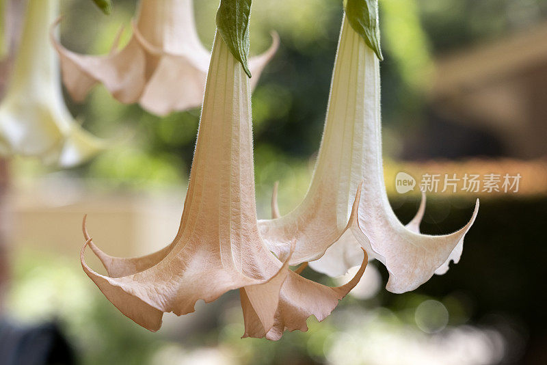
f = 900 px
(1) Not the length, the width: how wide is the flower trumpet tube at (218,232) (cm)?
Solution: Something like 17.9 cm.
